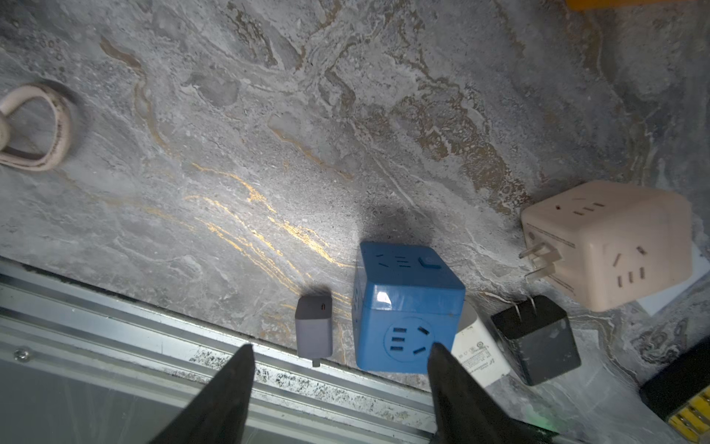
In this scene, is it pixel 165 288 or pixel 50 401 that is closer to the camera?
pixel 165 288

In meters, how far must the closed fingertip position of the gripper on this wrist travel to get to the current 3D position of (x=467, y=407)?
0.043

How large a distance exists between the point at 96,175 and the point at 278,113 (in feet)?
0.454

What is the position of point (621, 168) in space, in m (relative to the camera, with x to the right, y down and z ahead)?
(0.212, -0.035, 0.191)

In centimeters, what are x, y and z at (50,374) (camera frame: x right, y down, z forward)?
(-25.6, 12.7, 21.6)

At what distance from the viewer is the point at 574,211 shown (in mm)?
163

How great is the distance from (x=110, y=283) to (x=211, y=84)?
0.557ft

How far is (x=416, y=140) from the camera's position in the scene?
0.181 m

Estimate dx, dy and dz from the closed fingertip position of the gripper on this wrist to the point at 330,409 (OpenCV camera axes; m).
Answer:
(-0.014, 0.120, 0.144)

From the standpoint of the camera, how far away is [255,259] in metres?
0.198

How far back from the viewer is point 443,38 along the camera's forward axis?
0.165 meters

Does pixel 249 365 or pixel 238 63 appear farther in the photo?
pixel 238 63

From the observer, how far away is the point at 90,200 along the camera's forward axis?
0.183 meters

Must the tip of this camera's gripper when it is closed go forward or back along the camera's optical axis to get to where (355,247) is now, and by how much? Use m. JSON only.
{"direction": "forward", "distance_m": 0.105}

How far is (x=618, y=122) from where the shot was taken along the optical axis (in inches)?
7.17

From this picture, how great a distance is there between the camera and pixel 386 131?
178 mm

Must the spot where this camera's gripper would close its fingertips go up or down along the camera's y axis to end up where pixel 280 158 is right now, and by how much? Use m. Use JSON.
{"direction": "up", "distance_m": 0.091}

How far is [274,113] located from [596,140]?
0.237 meters

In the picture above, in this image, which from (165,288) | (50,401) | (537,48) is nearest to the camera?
(537,48)

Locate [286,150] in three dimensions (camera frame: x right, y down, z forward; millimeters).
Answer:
(-42, -45, 179)

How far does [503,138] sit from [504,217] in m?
0.057

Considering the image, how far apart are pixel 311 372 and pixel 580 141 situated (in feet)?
0.918

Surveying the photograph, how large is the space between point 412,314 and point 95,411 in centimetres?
30.2

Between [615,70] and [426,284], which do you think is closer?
[426,284]

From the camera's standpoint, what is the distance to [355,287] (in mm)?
196

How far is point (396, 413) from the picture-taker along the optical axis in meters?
0.243

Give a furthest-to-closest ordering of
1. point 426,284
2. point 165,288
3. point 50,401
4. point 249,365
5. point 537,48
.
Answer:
point 50,401 → point 165,288 → point 537,48 → point 426,284 → point 249,365
